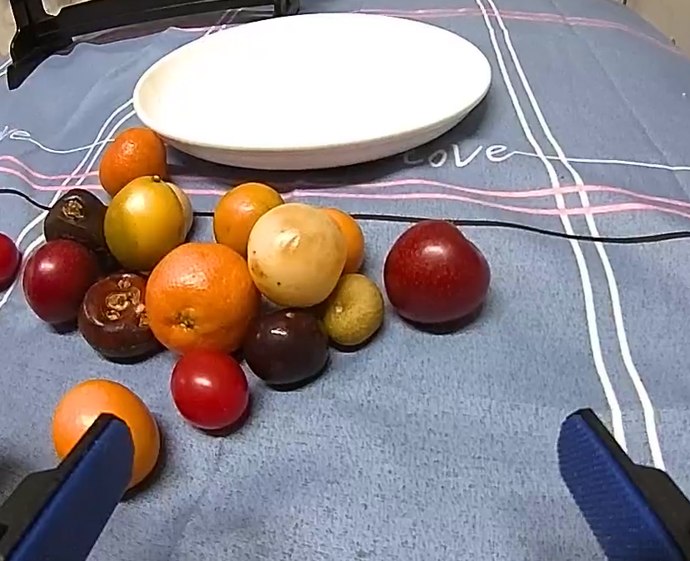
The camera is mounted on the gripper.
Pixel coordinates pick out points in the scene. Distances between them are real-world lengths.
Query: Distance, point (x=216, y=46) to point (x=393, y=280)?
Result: 32.0 centimeters
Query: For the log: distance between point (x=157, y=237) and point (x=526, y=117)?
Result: 25.1 centimeters
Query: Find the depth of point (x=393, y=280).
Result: 19.7 centimeters
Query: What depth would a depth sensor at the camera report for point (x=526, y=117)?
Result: 32.2 centimeters
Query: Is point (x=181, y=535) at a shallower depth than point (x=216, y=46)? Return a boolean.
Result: True
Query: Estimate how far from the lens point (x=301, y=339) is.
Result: 18.3 centimeters
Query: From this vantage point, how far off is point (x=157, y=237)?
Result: 20.9 centimeters
